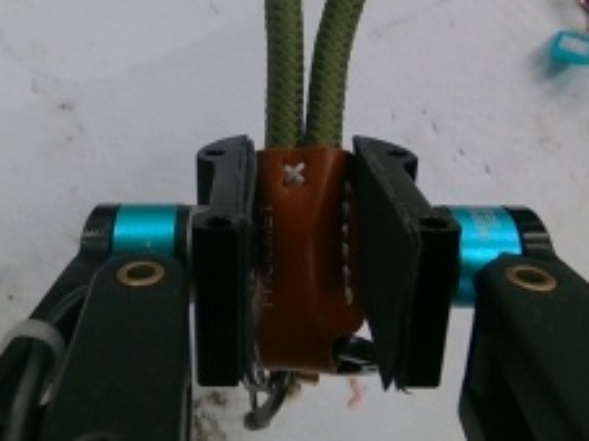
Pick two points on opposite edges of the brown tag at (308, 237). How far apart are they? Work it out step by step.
True span ~ 3.7 cm
Opposite edges: (308, 149), (308, 369)
Span in the image = 369 - 149 = 220 px
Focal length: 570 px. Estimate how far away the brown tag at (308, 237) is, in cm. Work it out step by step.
Depth = focal length * true span / span in the image = 570 * 3.7 / 220 = 9.6 cm
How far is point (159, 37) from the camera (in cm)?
25.0
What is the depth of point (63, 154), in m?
0.216
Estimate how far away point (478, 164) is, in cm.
25.9
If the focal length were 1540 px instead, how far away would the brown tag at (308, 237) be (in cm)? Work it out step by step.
Depth = focal length * true span / span in the image = 1540 * 3.7 / 220 = 25.9 cm
